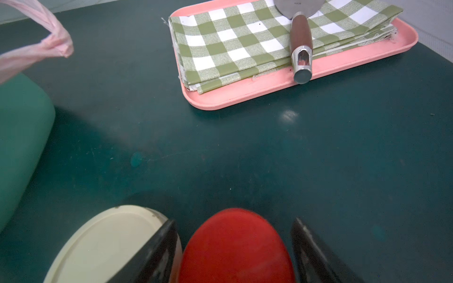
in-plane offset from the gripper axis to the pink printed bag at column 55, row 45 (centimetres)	11.6 left, 9.2 up
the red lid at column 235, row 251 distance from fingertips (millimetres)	16
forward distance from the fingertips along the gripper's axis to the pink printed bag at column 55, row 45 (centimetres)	5.4
